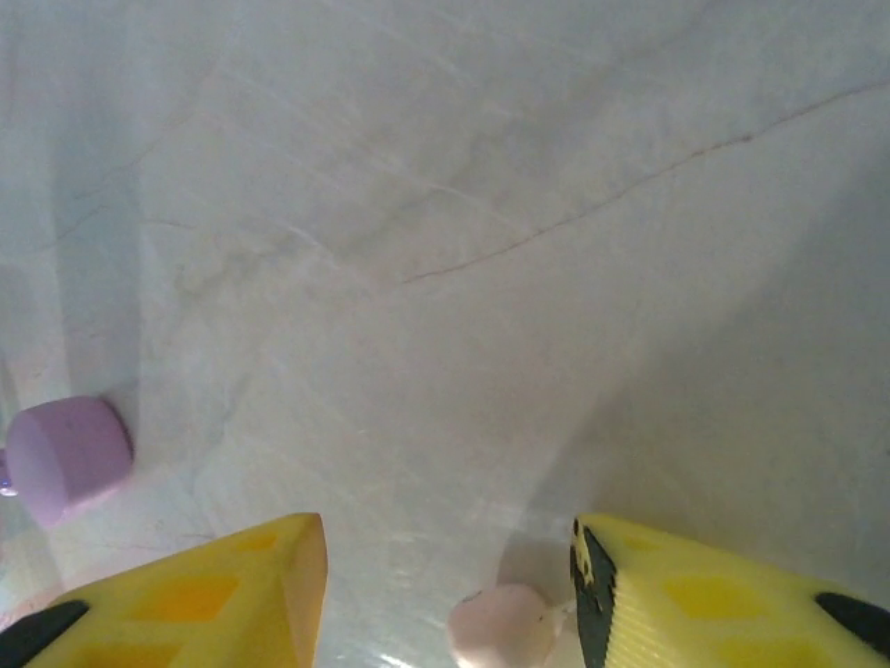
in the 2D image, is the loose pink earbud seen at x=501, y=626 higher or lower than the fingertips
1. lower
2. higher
1
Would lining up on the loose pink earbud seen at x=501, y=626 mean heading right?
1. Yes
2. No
1
